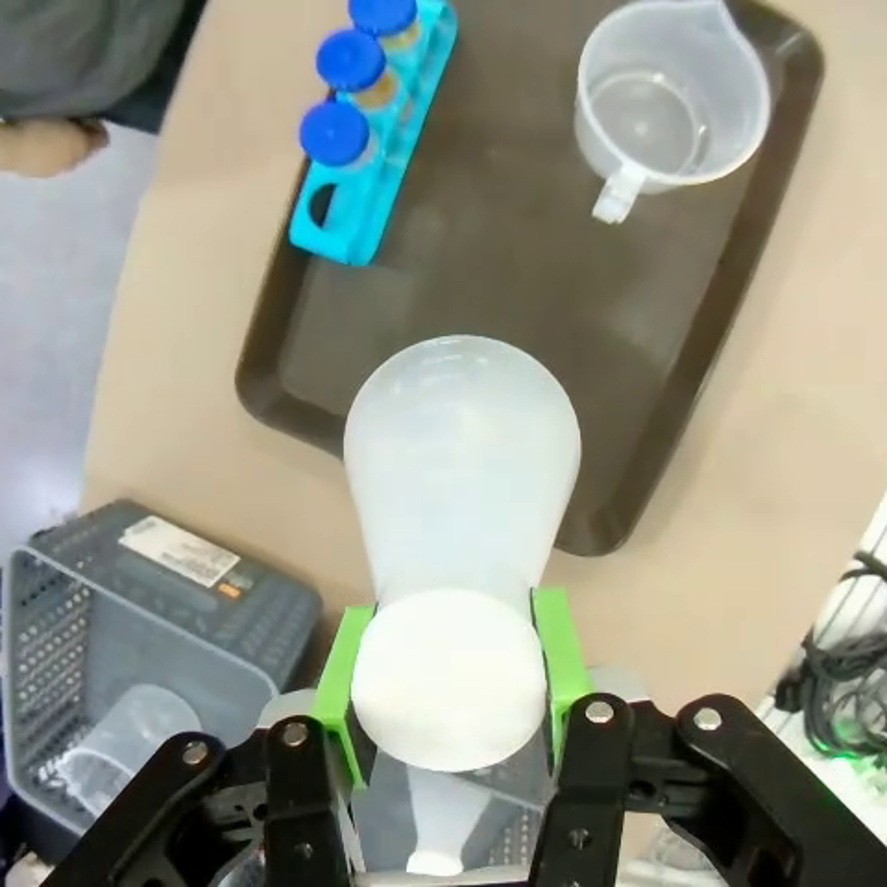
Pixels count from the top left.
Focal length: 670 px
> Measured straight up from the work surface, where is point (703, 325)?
around 1.5 centimeters
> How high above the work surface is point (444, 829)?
around 10.7 centimeters
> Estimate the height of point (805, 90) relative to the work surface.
around 2.2 centimeters
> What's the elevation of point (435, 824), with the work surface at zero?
around 10.4 centimeters
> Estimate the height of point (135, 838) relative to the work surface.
around 39.1 centimeters
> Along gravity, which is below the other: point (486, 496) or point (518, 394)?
point (518, 394)
